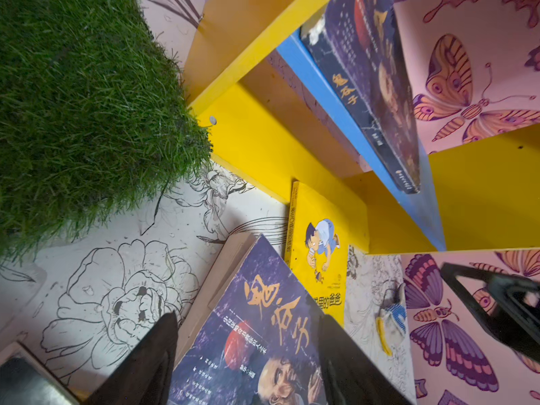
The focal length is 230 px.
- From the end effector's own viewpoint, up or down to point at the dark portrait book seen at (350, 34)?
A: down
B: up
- B
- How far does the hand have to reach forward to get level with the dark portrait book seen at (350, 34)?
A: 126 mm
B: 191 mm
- A
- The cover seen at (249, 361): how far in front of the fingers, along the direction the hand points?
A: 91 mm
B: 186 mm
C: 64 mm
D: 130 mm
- C
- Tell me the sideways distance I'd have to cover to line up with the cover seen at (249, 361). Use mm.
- 4 mm right
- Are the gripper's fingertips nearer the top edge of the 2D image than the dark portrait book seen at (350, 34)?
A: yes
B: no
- B
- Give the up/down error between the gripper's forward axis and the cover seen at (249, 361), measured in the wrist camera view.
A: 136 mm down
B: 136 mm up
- A
